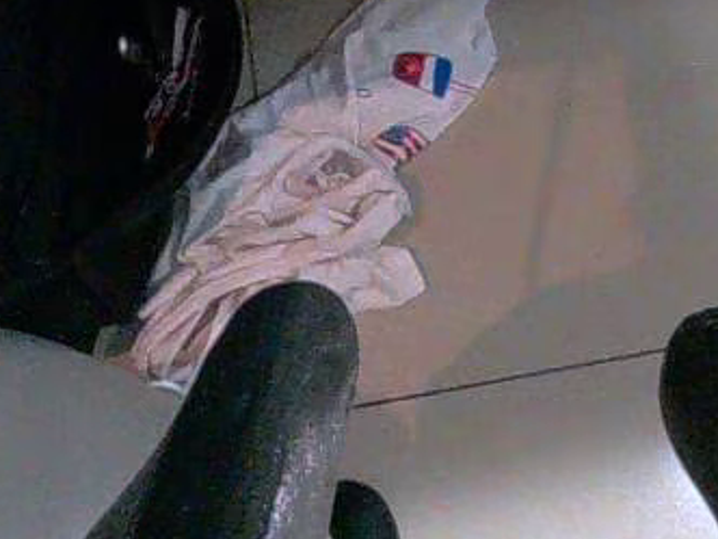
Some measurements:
**Question:** please estimate depth for the spot at 524,291
Tell me briefly.
**Answer:** It's roughly 68.0 cm from the lens.

**Question:** Tell me how far into the scene the spot at 407,438 sits, measured from the camera. Tell me briefly.
**Answer:** 65.3 cm or so.

**Question:** Where along the depth axis is the spot at 520,87, counting from the camera? Tell me briefly.
**Answer:** Maybe 74.3 cm.

**Question:** What's the z-distance of the spot at 344,57 from the camera? Tell me briefly.
**Answer:** The camera is 73.6 cm from the spot at 344,57.

**Question:** What's the distance between the spot at 520,87 and the spot at 440,11? Tell me briefly.
**Answer:** I get 9.6 cm.

**Question:** How far back from the lens is the spot at 440,11? Tell me briefly.
**Answer:** I'd estimate 75.9 cm.

**Question:** Estimate the distance between the camera and the spot at 109,353. Tell me briefly.
**Answer:** 69.6 cm, roughly.

